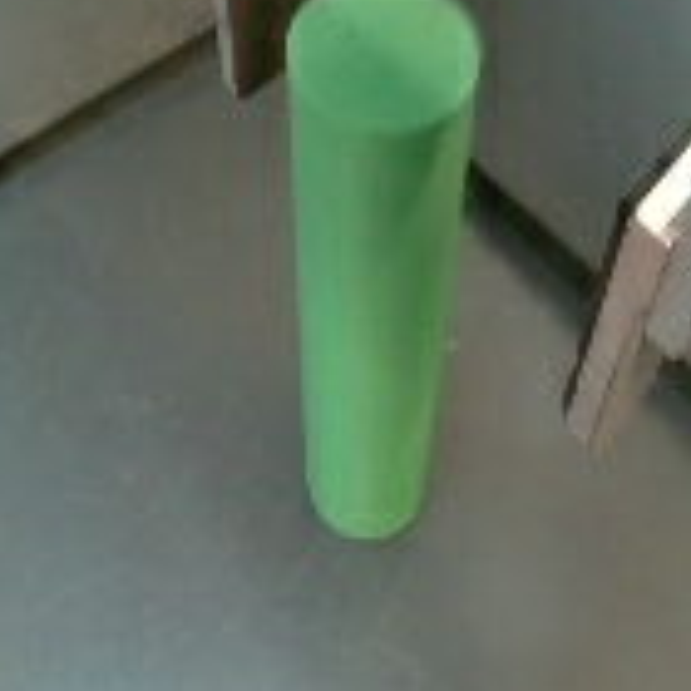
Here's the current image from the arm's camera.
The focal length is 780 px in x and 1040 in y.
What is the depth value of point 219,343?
23 cm
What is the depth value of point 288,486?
20 cm
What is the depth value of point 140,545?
19 cm
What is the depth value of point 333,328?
15 cm
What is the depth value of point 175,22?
28 cm
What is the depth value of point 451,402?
22 cm
